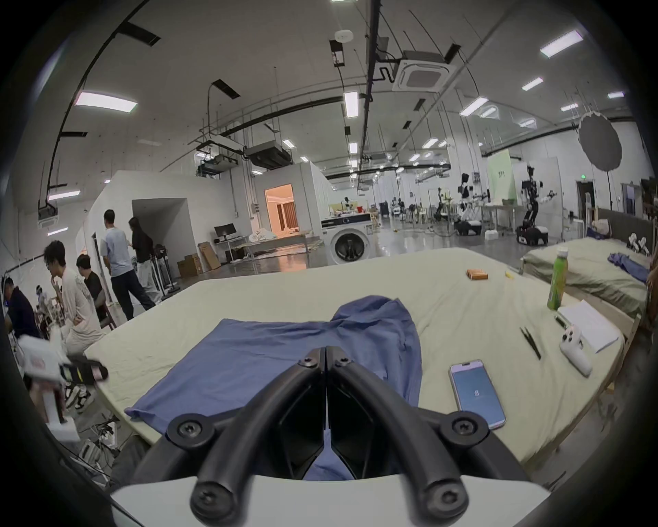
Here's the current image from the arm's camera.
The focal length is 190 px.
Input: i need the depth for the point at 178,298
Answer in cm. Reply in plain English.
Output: The point at 178,298 has a depth from the camera of 103 cm.
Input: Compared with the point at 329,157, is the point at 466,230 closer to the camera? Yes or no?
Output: Yes
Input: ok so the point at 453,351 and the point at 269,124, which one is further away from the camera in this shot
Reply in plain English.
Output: Comparing the point at 453,351 with the point at 269,124, the object at greater depth is the point at 269,124.
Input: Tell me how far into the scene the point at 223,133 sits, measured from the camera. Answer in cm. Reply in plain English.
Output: From where the picture was taken, the point at 223,133 is about 393 cm away.
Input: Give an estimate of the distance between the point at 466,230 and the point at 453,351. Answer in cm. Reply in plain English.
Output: The real-world distance between the point at 466,230 and the point at 453,351 is approximately 484 cm.
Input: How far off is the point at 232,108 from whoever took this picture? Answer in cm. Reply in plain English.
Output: The point at 232,108 lies at roughly 467 cm from the camera.
